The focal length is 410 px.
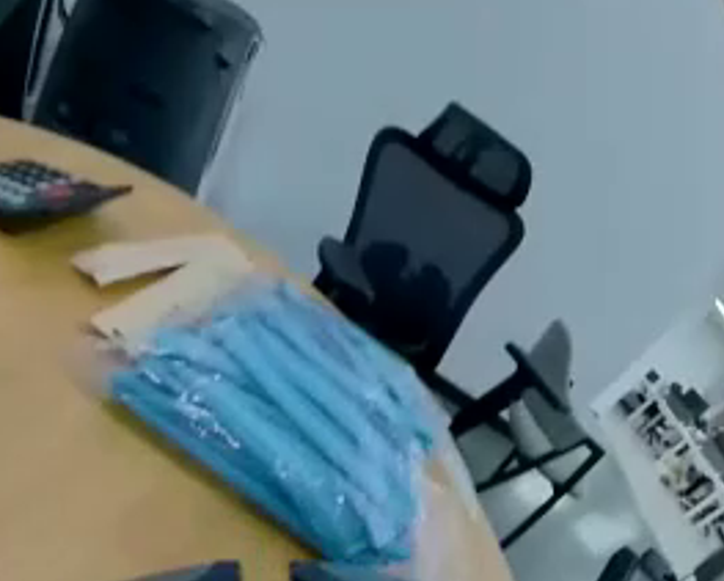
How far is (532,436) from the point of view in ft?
3.62

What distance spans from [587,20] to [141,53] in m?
1.75

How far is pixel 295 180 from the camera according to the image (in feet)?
5.85

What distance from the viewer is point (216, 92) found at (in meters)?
1.18

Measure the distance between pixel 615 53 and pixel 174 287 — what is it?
7.008 ft

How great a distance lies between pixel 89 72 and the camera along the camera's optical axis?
1.02 meters

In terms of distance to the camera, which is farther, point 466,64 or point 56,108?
point 466,64

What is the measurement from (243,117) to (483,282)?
119.3 centimetres

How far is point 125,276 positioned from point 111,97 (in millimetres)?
1095

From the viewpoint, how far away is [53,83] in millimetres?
1033

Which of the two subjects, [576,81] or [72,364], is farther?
[576,81]

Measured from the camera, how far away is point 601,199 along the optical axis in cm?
190.0

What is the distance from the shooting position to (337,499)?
20.0 cm

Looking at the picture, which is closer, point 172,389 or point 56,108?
point 172,389

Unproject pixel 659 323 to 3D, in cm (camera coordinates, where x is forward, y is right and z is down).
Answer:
(215.8, 166.1, 13.2)

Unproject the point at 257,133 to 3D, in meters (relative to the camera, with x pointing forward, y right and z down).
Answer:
(1.707, -0.422, -0.678)

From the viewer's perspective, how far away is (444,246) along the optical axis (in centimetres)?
114.7

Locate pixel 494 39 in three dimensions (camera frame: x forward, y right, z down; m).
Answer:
(1.642, 0.565, -1.033)

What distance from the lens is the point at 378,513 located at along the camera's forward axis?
20.8cm

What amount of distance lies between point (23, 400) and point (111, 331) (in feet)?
0.25

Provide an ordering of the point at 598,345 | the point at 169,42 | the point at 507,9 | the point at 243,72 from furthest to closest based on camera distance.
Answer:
the point at 598,345 > the point at 507,9 > the point at 243,72 > the point at 169,42

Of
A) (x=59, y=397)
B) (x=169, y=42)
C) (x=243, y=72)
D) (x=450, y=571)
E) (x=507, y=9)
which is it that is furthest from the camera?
(x=507, y=9)

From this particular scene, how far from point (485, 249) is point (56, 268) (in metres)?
1.10
